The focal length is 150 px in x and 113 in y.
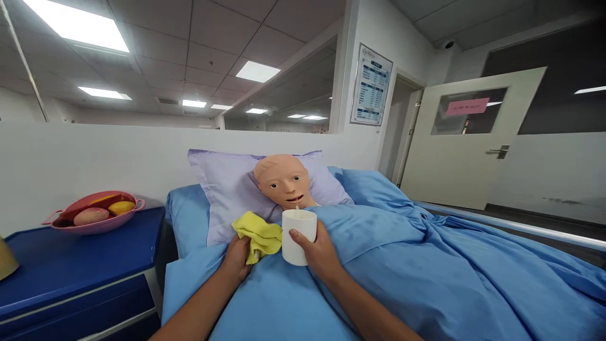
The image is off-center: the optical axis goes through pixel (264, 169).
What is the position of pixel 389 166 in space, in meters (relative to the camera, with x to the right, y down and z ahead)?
(2.196, -0.077, 2.588)

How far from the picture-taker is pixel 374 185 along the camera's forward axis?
63.1cm

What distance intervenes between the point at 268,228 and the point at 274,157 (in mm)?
252

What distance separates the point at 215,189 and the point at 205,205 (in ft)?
0.255

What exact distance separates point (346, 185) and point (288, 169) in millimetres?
437

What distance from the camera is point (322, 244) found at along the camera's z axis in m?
0.271

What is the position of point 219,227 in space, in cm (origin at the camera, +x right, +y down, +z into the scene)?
(-12.6, 21.1, 40.4)

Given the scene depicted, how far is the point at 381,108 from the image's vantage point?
60.02 inches

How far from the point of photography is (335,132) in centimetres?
137.3

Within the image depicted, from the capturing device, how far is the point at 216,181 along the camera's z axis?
0.468 m

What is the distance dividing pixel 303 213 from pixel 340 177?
590 millimetres

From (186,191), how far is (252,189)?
243mm

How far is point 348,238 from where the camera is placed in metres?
0.326

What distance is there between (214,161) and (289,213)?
1.100 feet

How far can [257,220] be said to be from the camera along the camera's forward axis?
37.1 cm

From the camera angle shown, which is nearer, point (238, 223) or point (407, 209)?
point (238, 223)

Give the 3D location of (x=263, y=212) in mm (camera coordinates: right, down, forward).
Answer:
(-5, 168, 438)

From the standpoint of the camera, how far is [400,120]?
2.207 m

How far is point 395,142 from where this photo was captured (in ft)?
8.226
